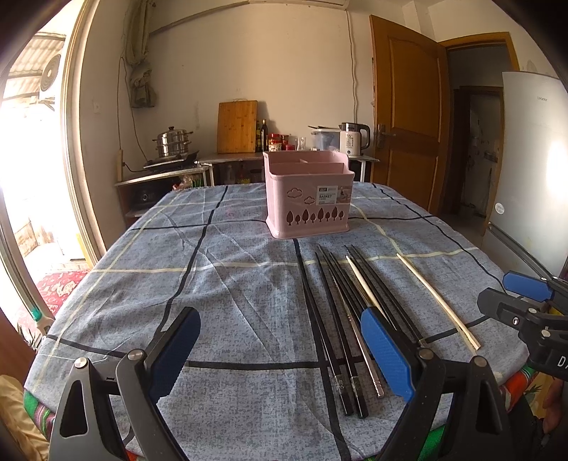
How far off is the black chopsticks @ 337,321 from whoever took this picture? ~8.3 in.
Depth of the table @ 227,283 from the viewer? ~10.5 in.
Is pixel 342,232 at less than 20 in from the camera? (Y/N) Y.
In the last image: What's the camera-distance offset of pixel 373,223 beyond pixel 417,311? ~7.9 in.
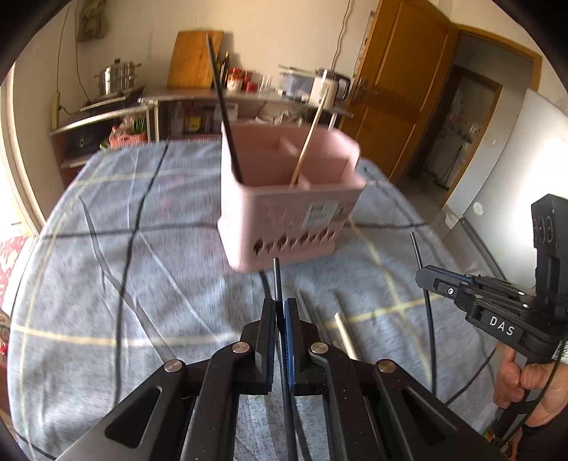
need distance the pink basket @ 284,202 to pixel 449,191 ~118.2 in.
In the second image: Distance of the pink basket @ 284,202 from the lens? ~7.6 in.
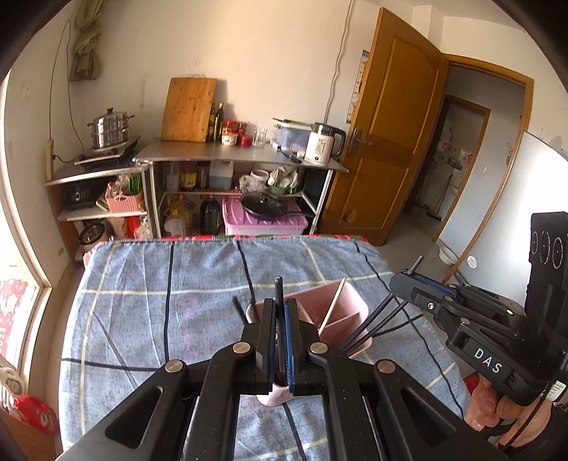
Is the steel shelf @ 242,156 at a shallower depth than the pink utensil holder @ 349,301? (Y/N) N.
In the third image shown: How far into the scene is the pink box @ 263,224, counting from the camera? ~51.7 in.
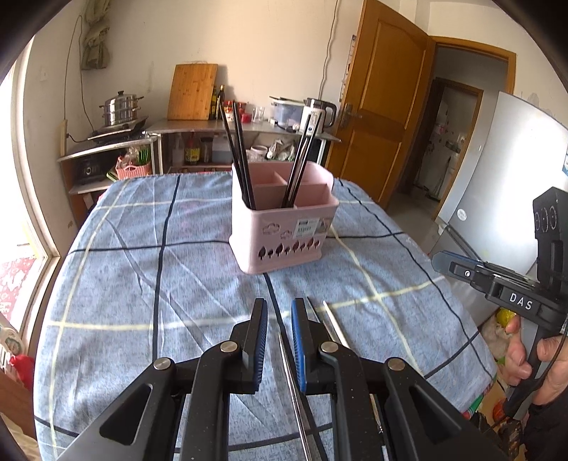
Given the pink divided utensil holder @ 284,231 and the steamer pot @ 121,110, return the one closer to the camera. The pink divided utensil holder.
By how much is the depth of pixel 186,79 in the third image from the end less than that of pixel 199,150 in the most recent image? 14.8 in.
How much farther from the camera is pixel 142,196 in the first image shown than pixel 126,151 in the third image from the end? 39.0 in.
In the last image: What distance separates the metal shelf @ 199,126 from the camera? ~42.4 in.
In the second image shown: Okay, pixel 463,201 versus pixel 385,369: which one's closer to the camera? Pixel 385,369.
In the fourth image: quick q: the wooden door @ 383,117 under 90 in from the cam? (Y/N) Y.
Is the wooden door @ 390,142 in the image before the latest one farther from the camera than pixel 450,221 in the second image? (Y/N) N.
